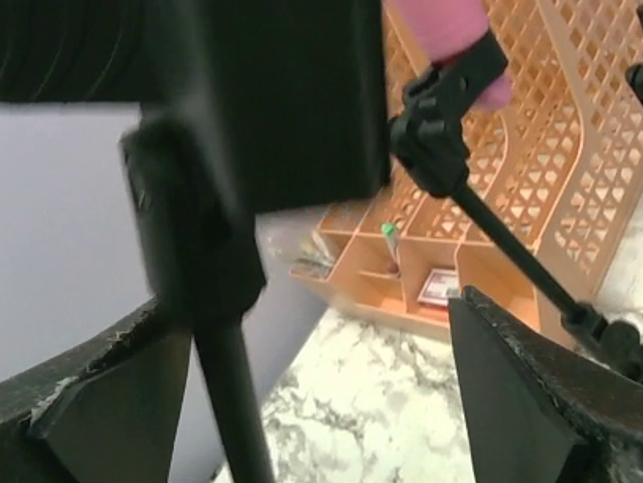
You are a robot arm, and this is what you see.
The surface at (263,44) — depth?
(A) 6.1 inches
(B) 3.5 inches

(B)

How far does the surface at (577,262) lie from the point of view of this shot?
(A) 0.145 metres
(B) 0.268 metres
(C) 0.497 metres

(C)

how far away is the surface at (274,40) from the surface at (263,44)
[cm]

0.2 centimetres

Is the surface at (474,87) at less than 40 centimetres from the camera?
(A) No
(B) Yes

(B)

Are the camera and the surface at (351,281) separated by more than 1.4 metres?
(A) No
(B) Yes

(A)

